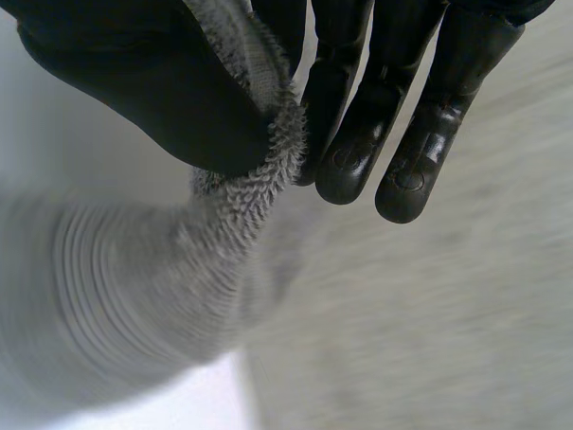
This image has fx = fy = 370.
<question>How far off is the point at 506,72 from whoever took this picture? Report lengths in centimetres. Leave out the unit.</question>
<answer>59.8</answer>
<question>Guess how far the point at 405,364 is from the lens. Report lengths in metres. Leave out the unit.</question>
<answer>0.564</answer>
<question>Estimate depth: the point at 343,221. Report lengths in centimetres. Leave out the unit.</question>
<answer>62.3</answer>
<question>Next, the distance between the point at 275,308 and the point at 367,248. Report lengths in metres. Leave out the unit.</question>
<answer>0.183</answer>
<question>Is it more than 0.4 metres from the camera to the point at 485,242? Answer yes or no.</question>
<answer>yes</answer>
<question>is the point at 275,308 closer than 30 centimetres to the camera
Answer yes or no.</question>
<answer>no</answer>
